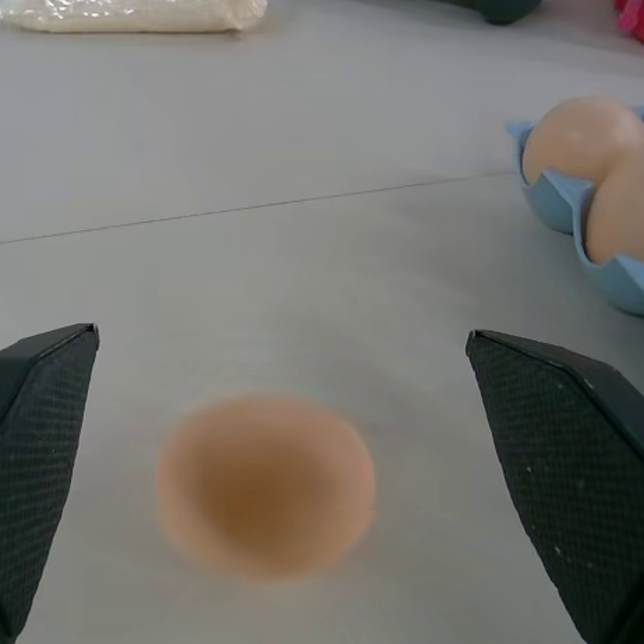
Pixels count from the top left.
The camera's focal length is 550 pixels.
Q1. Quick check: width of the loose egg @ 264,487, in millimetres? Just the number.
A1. 50

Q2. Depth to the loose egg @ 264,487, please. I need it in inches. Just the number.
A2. 4.9

